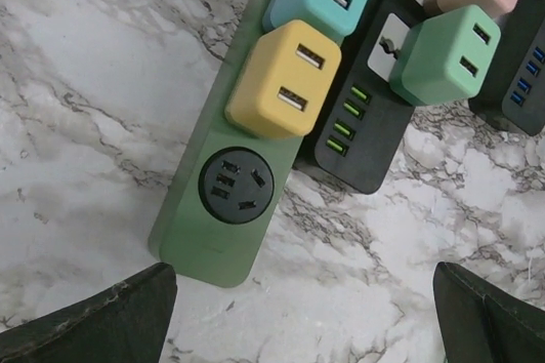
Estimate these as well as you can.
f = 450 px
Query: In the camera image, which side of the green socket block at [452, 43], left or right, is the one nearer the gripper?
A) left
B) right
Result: A
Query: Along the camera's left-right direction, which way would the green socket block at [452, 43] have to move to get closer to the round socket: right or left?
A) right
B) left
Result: B
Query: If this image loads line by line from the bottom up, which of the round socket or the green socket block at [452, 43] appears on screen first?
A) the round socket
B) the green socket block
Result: A
